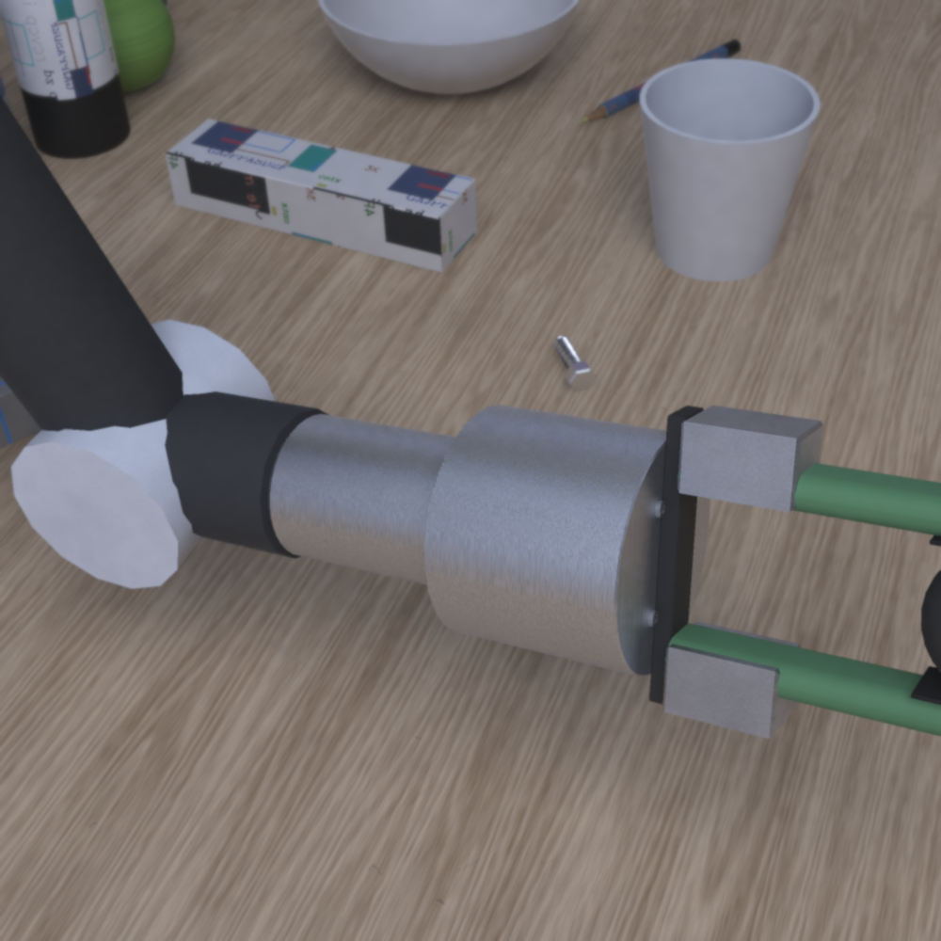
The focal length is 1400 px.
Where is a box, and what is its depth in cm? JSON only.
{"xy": [325, 194], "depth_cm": 76.5}
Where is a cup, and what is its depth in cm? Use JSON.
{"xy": [724, 181], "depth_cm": 69.7}
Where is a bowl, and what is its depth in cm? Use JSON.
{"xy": [447, 26], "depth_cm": 97.4}
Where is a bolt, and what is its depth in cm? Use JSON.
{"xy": [574, 365], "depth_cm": 67.9}
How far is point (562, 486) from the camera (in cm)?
39.9
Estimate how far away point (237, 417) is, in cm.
47.4
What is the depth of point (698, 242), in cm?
73.2
